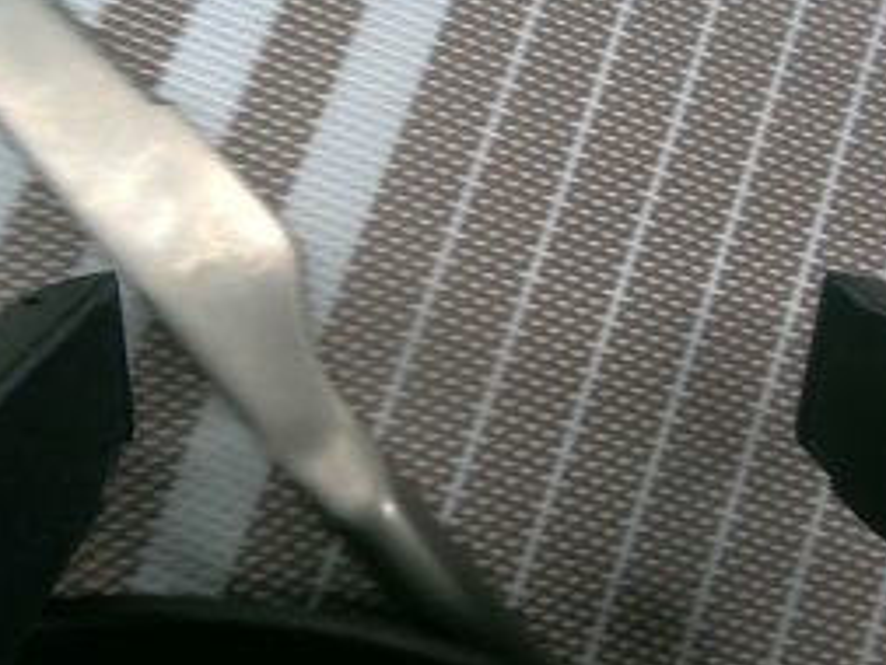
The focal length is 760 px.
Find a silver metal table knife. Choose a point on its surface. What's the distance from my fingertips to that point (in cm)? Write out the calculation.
Where the fingertips would meet: pixel (451, 302), depth ~ 11.2 cm
Silver metal table knife: pixel (194, 239), depth ~ 10.5 cm
Ahead = object depth - fingertip depth = 10.5 - 11.2 = -0.7 cm
Right of the fingertips ~ -3.6 cm
Down from the fingertips ~ -0.9 cm
Straight-line distance = sqrt(ahead**2 + right**2 + down**2) = sqrt((-0.7)**2 + (-3.6)**2 + (-0.9)**2) = 3.8 cm
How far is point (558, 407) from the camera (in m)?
0.107
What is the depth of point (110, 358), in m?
0.080
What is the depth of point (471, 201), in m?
0.109
